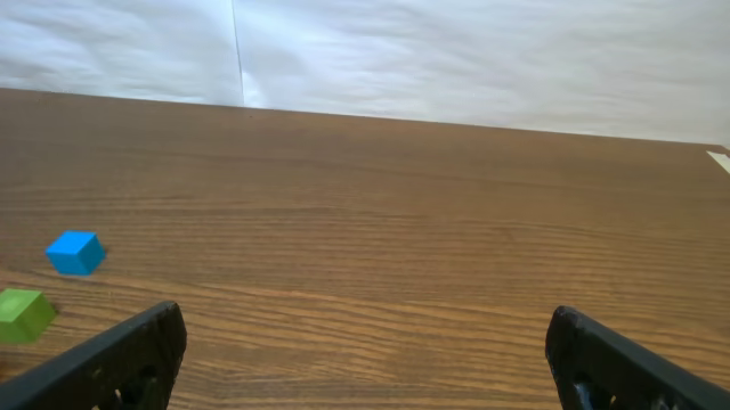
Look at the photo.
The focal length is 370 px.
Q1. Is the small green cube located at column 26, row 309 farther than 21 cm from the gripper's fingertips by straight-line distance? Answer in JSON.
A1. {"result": true}

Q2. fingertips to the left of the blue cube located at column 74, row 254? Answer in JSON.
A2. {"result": false}

